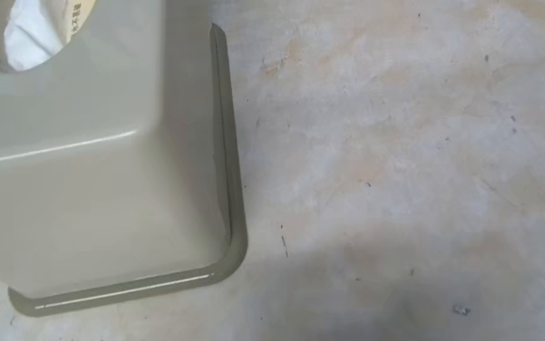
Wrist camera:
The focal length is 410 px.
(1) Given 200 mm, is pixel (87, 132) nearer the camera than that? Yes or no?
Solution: Yes
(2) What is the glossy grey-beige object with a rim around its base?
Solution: a tissue box cover
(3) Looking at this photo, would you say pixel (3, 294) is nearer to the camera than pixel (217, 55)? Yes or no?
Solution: Yes
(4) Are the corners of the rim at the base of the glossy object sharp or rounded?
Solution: rounded
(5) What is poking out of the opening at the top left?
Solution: a white tissue
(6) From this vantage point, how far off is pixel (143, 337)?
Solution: 189 mm
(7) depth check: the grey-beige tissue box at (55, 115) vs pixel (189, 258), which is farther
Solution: Pixel (189, 258)
